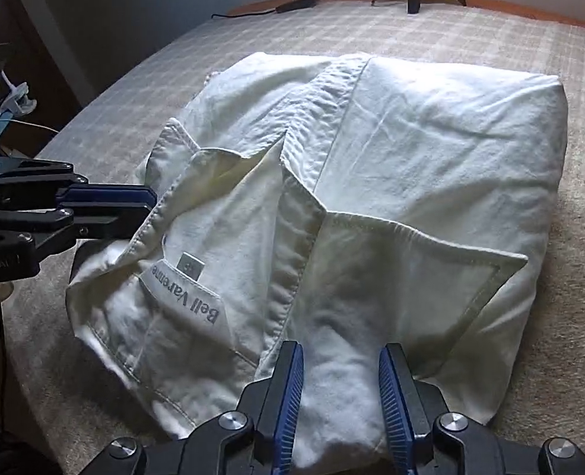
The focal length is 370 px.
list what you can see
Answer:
A folded white garment with a label, black gripper fingers, a pale textured surface and some dark items at the edges.
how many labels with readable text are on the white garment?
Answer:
just one
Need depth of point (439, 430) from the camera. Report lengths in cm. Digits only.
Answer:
6.9
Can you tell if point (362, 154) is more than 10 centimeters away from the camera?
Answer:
Yes
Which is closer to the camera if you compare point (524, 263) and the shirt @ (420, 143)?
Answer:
point (524, 263)
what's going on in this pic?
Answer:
A white collared garment lies folded on a light textured surface, with black gripper jaws reaching in from the left and bottom.
